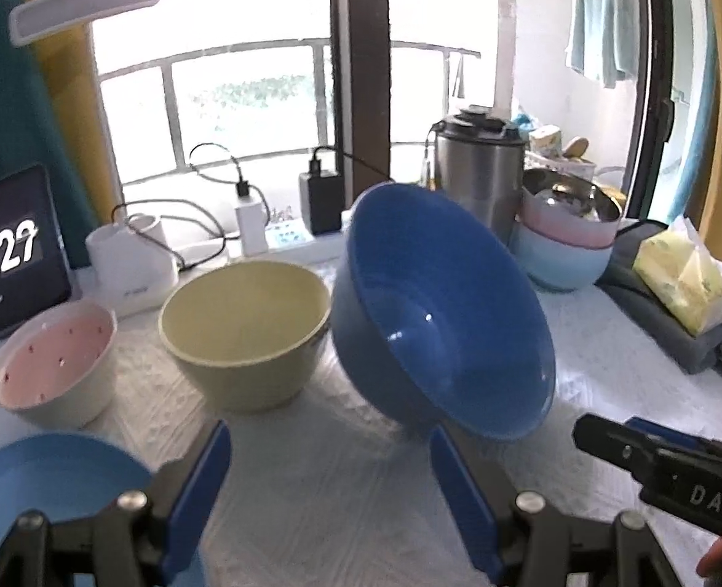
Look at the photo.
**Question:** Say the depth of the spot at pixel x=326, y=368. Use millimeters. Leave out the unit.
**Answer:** 275

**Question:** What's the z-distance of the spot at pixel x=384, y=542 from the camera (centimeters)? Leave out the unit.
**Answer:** 16.5

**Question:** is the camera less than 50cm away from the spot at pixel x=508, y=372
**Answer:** yes

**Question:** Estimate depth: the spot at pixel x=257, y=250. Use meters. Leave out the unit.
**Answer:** 0.375

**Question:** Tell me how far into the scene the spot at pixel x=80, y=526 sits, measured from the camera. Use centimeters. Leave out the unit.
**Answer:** 5.5

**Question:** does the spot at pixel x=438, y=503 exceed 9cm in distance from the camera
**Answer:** yes

